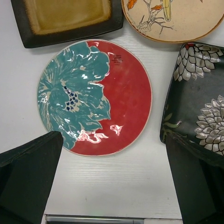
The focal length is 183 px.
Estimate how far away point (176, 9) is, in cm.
33.7
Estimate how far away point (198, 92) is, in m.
0.34
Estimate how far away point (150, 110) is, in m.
0.33
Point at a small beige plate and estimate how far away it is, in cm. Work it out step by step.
Location: (182, 19)
Edges: (128, 21), (221, 21)
Span in the image = 221 - 128 = 93 px
Physical span ≈ 16.3 cm
Depth = focal length × physical span / span in the image = 183 × 16.3 / 93 = 32.1 cm
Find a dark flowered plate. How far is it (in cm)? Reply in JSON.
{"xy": [219, 107], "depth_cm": 34.1}
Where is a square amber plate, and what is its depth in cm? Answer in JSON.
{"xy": [66, 16], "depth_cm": 34.4}
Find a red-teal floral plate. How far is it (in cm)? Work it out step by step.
Location: (112, 93)
Edges: (94, 40), (94, 155)
Span in the image = 155 - 40 = 115 px
Physical span ≈ 21.2 cm
Depth = focal length × physical span / span in the image = 183 × 21.2 / 115 = 33.7 cm
